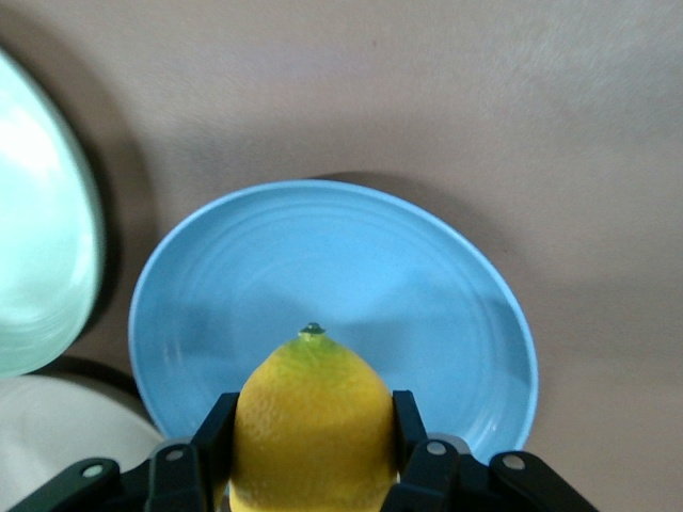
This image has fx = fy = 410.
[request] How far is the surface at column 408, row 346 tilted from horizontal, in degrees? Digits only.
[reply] 1
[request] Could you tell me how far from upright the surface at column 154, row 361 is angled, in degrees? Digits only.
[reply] 69
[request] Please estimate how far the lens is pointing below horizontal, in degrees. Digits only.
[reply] 68
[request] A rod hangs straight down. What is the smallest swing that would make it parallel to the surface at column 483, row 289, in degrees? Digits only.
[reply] 68
